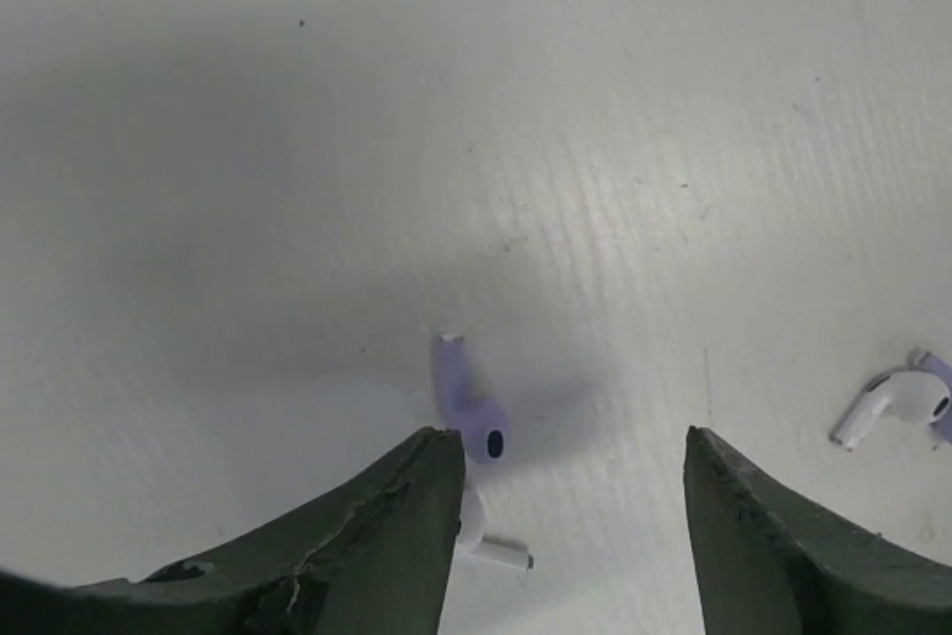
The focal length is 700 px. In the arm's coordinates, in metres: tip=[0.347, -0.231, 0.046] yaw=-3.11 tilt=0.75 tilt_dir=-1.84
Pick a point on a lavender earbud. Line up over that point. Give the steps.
Lavender earbud: at (470, 412)
Where the gripper would land: (541, 411)
Error right in the picture ≈ -0.018 m
Error up in the picture ≈ 0.002 m
Picture right, in the arm's axes = (cos(yaw), sin(yaw)) = (cos(-3.11), sin(-3.11)) = (-1.000, -0.032)
Picture up, in the arm's axes = (-sin(yaw), cos(yaw)) = (0.032, -1.000)
Move = error right * picture right + error up * picture up = -0.018 * (-1.000, -0.032) + 0.002 * (0.032, -1.000) = (0.018, -0.001) m
Goal = tip + move = (0.347, -0.231) + (0.018, -0.001) = (0.365, -0.232) m
Length of the move = sqrt(0.018^2 + (-0.001)^2) = 0.018 m
Lined up before moving (within 0.02 m)? 0.018 < 0.02, so yes
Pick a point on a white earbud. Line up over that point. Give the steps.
White earbud: at (915, 396)
Where the gripper would land: (541, 411)
Error right in the picture ≈ 0.104 m
Error up in the picture ≈ 0.000 m
Picture right, in the arm's axes = (cos(yaw), sin(yaw)) = (cos(-3.11), sin(-3.11)) = (-1.000, -0.032)
Picture up, in the arm's axes = (-sin(yaw), cos(yaw)) = (0.032, -1.000)
Move = error right * picture right + error up * picture up = 0.104 * (-1.000, -0.032) + 0.000 * (0.032, -1.000) = (-0.104, -0.003) m
Goal = tip + move = (0.347, -0.231) + (-0.104, -0.003) = (0.243, -0.234) m
Length of the move = sqrt((-0.104)^2 + (-0.003)^2) = 0.104 m
Lined up before moving (within 0.02 m)? 0.104 >= 0.02, so no
